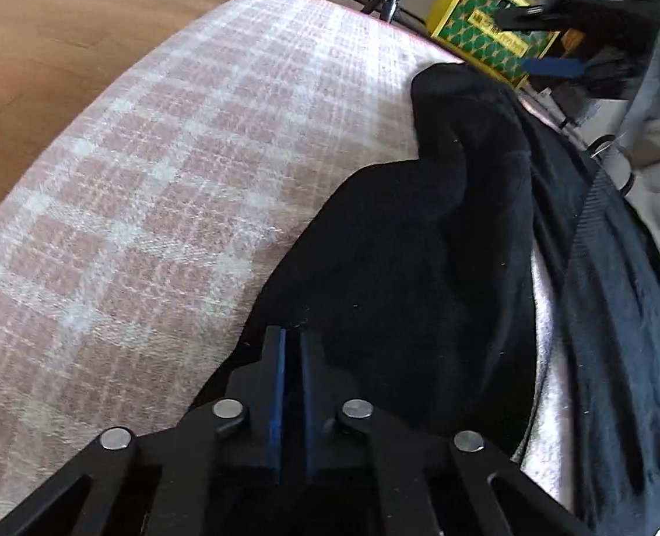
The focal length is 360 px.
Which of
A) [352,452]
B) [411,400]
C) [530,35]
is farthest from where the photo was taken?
[530,35]

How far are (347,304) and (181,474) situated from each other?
0.097 m

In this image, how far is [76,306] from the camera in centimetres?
10.5

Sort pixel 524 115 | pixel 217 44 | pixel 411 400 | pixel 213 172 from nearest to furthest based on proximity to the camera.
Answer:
1. pixel 411 400
2. pixel 213 172
3. pixel 217 44
4. pixel 524 115

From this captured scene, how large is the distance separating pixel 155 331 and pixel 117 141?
0.101 meters

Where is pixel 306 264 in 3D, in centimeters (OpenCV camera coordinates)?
(-0.9, -0.2, 14.4)

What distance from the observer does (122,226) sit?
12.7 centimetres

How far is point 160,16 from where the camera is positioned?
28.27 inches

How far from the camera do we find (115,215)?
12.8cm

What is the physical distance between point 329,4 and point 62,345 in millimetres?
484

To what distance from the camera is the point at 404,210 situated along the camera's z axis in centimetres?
17.6

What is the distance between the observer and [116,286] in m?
0.115

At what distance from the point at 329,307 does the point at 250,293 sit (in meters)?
0.031

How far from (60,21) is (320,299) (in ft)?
3.314

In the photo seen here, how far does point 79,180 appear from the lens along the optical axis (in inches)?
5.08

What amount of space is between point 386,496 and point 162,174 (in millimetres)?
152

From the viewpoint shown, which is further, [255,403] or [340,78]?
[340,78]

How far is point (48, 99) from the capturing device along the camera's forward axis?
0.436 metres

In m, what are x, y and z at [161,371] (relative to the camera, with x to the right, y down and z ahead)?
(-0.057, 0.037, 0.109)

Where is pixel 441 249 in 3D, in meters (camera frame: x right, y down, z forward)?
(0.058, -0.009, 0.178)

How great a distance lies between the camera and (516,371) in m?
0.157

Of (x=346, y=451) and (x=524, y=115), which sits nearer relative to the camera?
(x=346, y=451)
